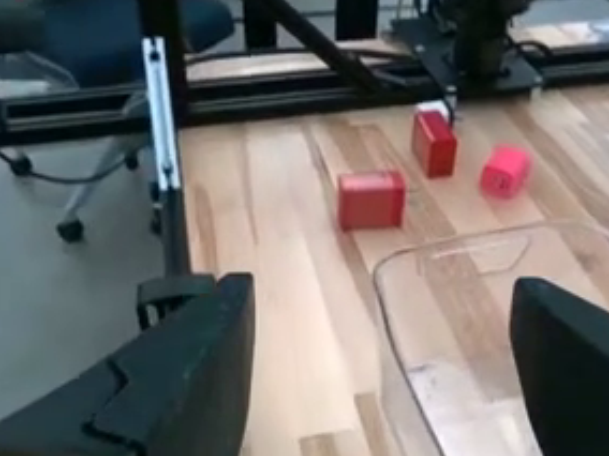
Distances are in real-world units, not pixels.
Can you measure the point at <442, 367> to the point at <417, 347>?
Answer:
Straight-line distance, the point at <442, 367> to the point at <417, 347>: 25 millimeters.
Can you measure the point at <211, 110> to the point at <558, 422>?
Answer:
Straight-line distance, the point at <211, 110> to the point at <558, 422>: 710 millimeters.
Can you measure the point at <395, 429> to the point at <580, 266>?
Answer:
Straight-line distance, the point at <395, 429> to the point at <580, 266>: 235 millimeters.
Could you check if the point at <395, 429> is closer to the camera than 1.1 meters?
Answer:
Yes.
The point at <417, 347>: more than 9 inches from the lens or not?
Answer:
Yes.
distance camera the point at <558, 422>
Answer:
Along the camera's viewing axis, the point at <558, 422> is 90 millimeters out.
